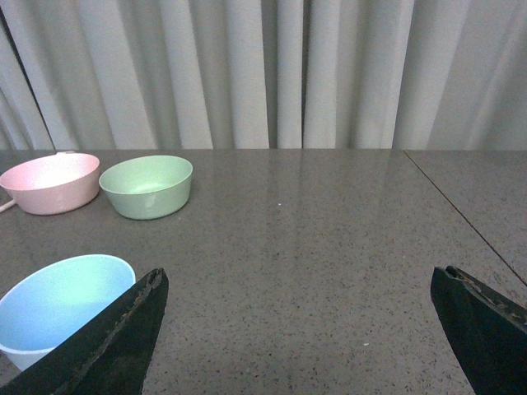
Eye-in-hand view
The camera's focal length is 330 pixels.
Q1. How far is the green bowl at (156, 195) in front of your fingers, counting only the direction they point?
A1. around 0.259 m

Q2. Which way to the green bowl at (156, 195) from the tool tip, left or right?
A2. left

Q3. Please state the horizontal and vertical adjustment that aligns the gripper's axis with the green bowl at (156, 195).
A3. left: 0.134 m, down: 0.116 m

